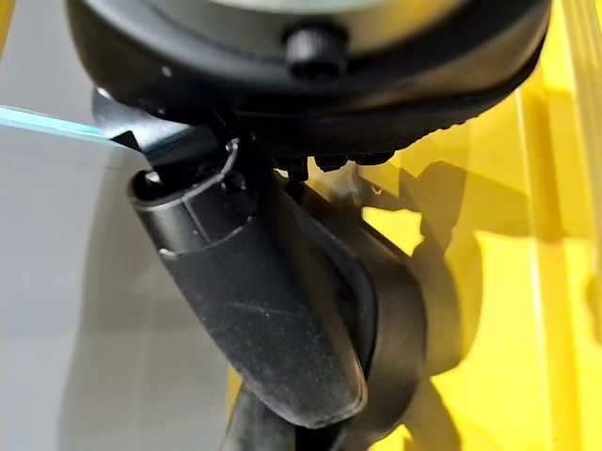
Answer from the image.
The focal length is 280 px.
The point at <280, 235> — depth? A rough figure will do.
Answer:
0.06 meters.
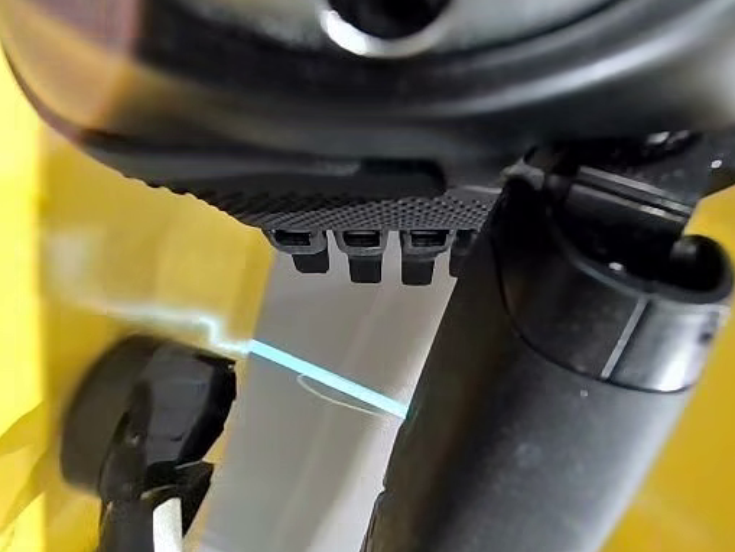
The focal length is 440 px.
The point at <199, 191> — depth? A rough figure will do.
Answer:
0.07 meters.
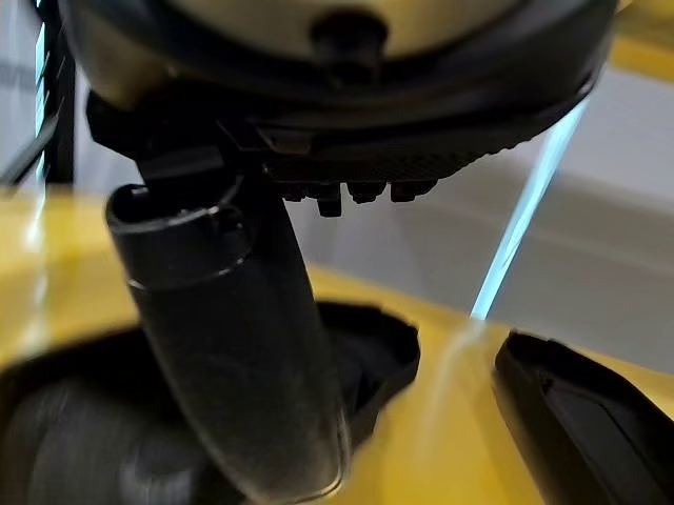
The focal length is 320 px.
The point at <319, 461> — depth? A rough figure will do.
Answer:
0.09 meters.
